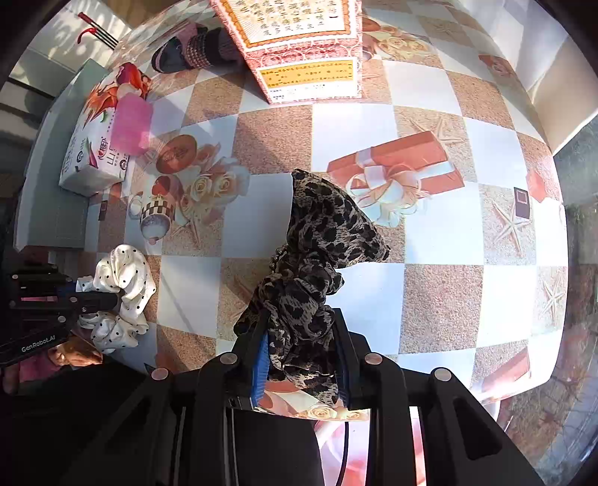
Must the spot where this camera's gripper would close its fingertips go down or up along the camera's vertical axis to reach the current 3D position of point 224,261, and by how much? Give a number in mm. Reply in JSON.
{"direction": "up", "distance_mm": 32}

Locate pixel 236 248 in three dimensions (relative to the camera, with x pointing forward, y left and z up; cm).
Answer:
(16.3, 4.7, 0.5)

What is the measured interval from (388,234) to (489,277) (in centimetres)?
8.7

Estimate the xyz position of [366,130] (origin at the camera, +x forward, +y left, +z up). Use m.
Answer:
(0.149, -0.049, 0.093)

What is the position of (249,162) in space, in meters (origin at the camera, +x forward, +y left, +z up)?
(0.165, 0.040, 0.072)

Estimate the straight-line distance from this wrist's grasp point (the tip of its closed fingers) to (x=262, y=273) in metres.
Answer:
0.05

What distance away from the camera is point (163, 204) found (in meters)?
0.18

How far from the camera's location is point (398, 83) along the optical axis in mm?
144

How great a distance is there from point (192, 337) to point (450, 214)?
0.22m

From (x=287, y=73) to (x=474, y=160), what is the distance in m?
0.15

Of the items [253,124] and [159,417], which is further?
[253,124]

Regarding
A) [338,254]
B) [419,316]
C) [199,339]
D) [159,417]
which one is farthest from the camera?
[199,339]

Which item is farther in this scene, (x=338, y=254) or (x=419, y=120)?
(x=419, y=120)

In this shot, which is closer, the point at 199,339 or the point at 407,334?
the point at 407,334

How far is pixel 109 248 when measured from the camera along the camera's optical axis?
7.64 inches

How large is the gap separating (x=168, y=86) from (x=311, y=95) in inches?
7.52

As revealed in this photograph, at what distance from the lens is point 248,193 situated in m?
0.16

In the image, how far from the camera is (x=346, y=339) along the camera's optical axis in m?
0.09

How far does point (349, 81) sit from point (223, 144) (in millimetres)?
113

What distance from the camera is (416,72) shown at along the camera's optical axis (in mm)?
141

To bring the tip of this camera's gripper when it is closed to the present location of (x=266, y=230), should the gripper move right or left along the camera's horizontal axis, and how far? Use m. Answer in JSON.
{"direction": "left", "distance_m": 0.025}

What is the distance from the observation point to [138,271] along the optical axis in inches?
5.93

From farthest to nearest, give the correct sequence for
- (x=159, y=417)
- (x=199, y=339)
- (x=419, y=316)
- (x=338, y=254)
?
(x=199, y=339)
(x=419, y=316)
(x=338, y=254)
(x=159, y=417)

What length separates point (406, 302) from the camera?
0.457 ft

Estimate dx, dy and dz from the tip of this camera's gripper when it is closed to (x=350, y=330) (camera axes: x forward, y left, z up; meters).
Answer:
(0.015, -0.031, -0.013)

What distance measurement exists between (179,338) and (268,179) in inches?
5.79

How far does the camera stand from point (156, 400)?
0.05 meters
